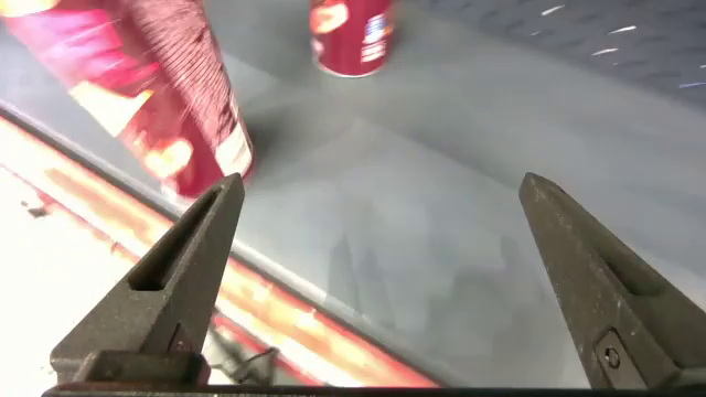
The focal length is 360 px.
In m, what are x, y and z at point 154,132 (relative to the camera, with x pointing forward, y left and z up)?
(0.177, 0.098, 0.034)

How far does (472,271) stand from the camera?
0.746ft

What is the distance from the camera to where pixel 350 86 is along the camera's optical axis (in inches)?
12.15

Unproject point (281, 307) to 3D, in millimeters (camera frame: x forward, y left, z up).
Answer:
(212, 42, -62)

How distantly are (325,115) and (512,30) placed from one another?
0.195 meters

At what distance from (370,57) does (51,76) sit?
27.0cm

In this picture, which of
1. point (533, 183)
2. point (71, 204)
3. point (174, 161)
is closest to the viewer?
point (533, 183)

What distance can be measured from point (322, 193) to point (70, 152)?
18.8 centimetres

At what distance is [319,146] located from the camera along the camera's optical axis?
274 mm

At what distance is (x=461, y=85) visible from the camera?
0.315 meters

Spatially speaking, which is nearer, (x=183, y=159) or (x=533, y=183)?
(x=533, y=183)

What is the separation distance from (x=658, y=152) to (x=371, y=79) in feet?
0.769

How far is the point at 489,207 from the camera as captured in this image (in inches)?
9.92

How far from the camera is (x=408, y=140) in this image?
0.919 feet

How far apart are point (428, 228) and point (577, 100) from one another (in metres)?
0.191

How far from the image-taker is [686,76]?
291 mm

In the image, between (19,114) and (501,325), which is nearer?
(501,325)

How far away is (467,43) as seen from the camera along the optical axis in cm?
34.4

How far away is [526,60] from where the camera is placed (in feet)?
1.106

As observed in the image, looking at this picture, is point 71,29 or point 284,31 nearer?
point 71,29

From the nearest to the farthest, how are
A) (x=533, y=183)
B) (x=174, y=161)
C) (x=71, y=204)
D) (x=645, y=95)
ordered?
(x=533, y=183)
(x=174, y=161)
(x=71, y=204)
(x=645, y=95)

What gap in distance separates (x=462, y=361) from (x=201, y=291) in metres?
0.160

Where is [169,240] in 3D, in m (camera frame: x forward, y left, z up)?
(0.091, 0.046, -0.010)
